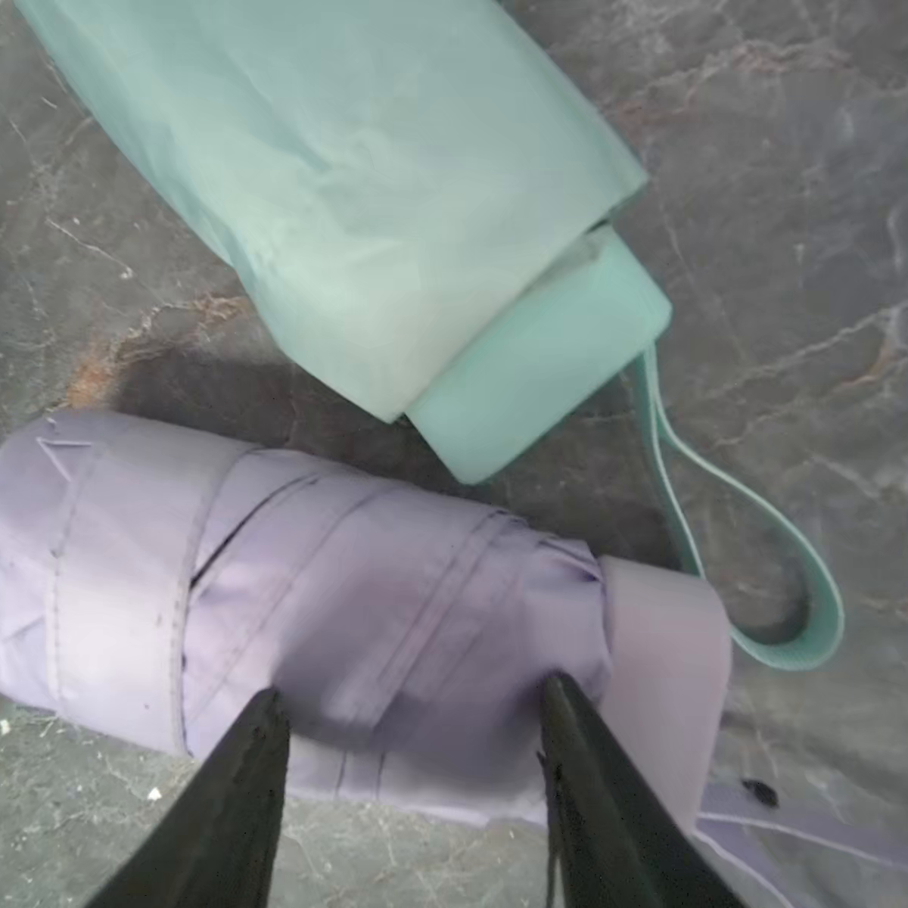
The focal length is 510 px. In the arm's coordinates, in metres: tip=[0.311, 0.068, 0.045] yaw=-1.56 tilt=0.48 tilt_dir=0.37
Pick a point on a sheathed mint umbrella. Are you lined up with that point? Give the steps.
Sheathed mint umbrella: pixel (374, 146)
Where the gripper would land: (409, 731)
Offset right in the image ≈ -0.006 m
Offset up in the image ≈ 0.100 m
Image right, in the arm's axes = (cos(yaw), sin(yaw)) = (cos(-1.56), sin(-1.56)) = (0.011, -1.000)
Image up, in the arm's axes = (-sin(yaw), cos(yaw)) = (1.000, 0.011)
Move = offset right × image right + offset up × image up = -0.006 × (0.011, -1.000) + 0.100 × (1.000, 0.011) = (0.100, 0.007) m
Goal = tip + move = (0.311, 0.068) + (0.100, 0.007) = (0.411, 0.075) m
Length of the move = √(0.100² + 0.007²) = 0.100 m
Lined up (within 0.02 m)? 0.100 ≥ 0.02, so no
